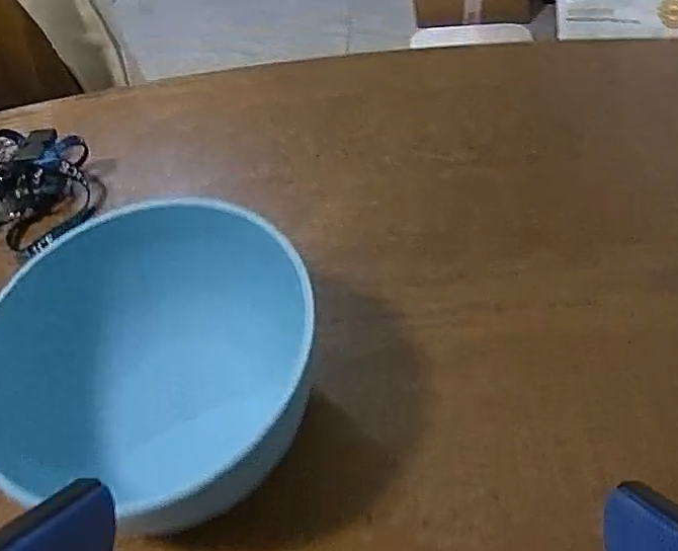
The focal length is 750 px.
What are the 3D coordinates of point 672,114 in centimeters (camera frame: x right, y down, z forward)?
(20.8, -10.3, 43.3)

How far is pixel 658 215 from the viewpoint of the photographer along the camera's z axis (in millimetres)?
381

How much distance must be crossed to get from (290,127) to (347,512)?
26.2 centimetres

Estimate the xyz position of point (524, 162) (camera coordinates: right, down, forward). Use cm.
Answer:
(10.6, -6.6, 42.3)

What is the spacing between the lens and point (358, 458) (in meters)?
0.319

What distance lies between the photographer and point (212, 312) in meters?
0.346

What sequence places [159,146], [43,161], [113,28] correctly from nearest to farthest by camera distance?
[43,161], [159,146], [113,28]

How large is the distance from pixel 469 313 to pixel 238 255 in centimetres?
11.4

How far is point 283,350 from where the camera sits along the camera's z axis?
0.323m

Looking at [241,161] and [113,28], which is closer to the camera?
[241,161]

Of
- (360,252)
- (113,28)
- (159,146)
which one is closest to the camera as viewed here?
(360,252)

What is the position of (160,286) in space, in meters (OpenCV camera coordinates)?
(-0.084, 0.005, 0.349)

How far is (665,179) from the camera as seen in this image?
1.303 ft

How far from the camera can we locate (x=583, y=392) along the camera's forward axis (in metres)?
0.321

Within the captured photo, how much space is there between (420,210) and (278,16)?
1.826 metres

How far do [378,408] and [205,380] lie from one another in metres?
0.082

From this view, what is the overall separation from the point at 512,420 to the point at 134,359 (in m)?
0.179

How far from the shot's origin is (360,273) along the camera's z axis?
1.270 feet

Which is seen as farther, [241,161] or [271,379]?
[241,161]

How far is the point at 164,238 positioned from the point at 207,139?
0.159m

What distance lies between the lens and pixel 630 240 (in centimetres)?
37.3

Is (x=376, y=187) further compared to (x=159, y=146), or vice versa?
(x=159, y=146)

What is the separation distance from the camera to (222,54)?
6.534 ft
